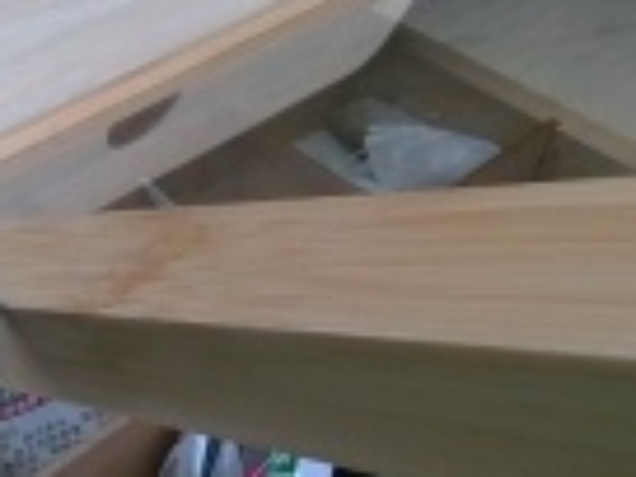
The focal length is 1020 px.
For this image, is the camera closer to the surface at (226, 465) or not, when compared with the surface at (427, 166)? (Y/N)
Y
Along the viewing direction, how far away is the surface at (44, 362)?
4.3 inches.
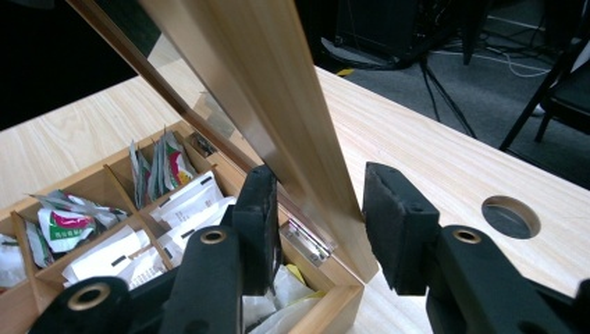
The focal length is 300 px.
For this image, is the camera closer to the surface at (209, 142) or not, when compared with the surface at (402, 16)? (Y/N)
Y
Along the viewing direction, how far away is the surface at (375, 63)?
66.5 inches.
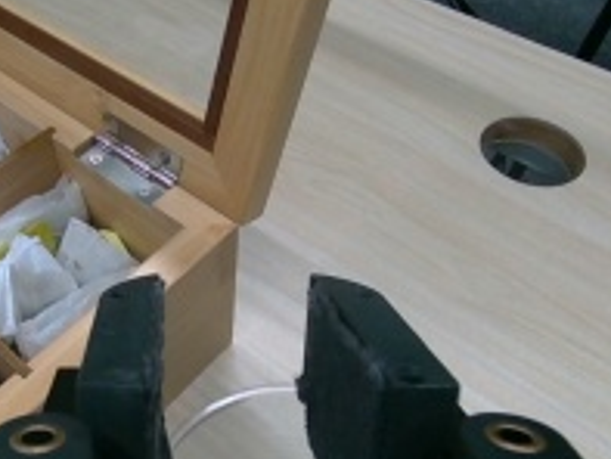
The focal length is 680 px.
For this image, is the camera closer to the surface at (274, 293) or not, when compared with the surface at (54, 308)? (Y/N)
N
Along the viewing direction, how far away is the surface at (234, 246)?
8.8 inches.
